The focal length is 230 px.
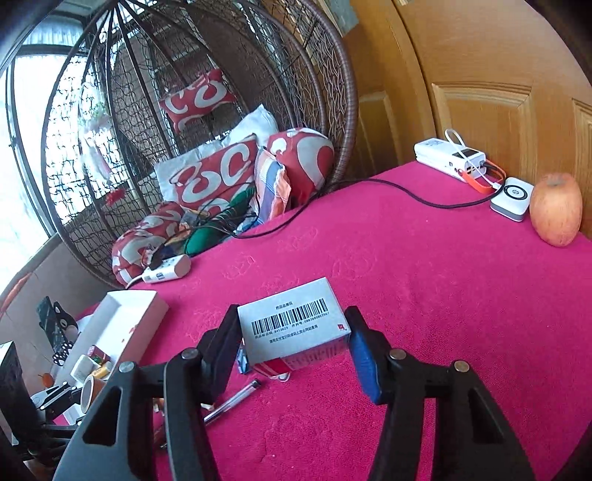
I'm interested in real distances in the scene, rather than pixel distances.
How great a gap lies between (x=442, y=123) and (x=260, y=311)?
507 mm

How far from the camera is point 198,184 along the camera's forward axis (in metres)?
0.781

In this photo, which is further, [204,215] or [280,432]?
[204,215]

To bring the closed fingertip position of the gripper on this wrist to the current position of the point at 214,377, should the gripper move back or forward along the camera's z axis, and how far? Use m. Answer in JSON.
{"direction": "back", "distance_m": 0.060}

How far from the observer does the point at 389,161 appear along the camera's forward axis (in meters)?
0.605

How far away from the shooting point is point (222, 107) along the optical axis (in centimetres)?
84.3

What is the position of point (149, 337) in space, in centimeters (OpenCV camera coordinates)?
(-23.4, 14.2, 29.5)

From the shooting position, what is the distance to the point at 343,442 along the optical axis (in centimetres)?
12.2

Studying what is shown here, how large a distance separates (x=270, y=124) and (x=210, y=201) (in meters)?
0.371

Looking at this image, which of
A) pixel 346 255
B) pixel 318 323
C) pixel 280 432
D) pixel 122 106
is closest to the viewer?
pixel 318 323

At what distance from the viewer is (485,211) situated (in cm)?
22.6

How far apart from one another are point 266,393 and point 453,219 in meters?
0.303

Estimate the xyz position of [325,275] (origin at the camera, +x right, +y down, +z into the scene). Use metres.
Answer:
(0.038, 0.030, 0.276)

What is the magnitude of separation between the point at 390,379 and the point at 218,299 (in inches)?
11.60

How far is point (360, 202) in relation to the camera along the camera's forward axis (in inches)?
14.54

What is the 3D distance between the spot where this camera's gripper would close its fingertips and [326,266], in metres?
0.163

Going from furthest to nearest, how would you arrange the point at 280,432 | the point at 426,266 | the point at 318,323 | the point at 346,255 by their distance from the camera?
1. the point at 346,255
2. the point at 426,266
3. the point at 280,432
4. the point at 318,323

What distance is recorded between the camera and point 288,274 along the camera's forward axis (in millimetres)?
304

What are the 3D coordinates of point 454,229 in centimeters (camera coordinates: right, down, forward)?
(20.2, -2.5, 23.5)

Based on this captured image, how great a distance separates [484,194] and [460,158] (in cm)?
7.4

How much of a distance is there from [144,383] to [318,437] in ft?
0.464

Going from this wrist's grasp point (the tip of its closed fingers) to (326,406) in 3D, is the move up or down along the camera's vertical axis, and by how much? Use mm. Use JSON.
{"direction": "down", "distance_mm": 90}

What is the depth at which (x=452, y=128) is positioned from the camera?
330 mm

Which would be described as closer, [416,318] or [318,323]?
[318,323]

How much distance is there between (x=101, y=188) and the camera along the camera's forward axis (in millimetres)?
630

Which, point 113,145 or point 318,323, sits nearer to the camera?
point 318,323

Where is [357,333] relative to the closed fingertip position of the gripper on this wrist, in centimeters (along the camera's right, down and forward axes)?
(2.7, 0.0, -3.7)
